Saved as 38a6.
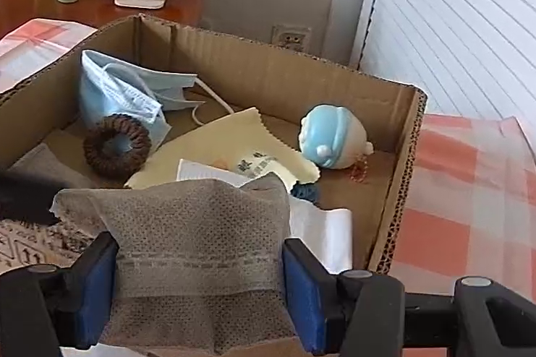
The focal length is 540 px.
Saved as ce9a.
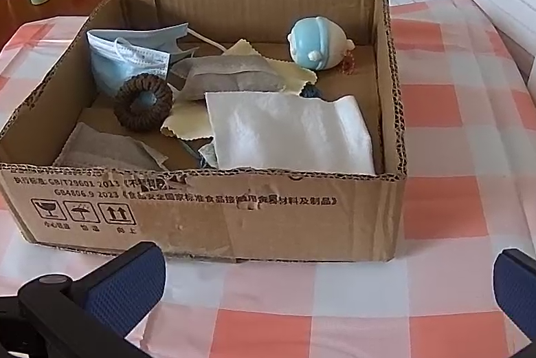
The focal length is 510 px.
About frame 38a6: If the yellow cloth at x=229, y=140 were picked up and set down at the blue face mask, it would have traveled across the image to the left.
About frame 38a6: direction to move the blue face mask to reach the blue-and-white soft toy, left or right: right
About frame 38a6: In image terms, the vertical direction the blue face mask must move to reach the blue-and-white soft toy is down.
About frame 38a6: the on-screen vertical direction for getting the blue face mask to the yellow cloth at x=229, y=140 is down
